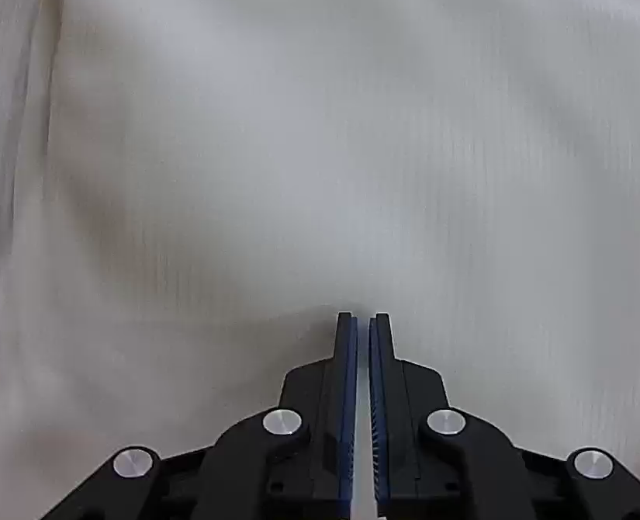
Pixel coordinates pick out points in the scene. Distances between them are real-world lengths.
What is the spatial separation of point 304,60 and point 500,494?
114mm

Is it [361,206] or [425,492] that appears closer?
[425,492]

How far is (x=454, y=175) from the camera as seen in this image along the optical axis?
123 mm

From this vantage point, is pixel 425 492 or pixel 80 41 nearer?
pixel 425 492

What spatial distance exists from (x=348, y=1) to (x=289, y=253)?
7.5cm

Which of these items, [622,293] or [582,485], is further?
[622,293]

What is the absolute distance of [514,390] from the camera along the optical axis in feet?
0.401

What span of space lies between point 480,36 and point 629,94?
0.057 meters

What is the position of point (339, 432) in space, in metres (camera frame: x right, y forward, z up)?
(0.003, 0.083, -0.031)

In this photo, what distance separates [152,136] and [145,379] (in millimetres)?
65

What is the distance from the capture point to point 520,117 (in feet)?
0.411

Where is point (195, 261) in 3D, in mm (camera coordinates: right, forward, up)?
(-32, 119, -1)

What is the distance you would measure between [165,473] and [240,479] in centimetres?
1.6

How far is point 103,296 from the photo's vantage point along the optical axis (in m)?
0.121

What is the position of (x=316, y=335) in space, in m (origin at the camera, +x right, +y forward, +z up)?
(-0.001, 0.121, -0.019)

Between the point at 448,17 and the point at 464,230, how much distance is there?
0.065 meters

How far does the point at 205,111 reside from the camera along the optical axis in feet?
0.387

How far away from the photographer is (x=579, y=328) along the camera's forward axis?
0.125m

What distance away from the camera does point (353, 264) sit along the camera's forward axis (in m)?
0.121

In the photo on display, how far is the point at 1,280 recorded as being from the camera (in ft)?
0.394

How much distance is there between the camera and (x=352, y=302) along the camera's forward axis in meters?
0.121
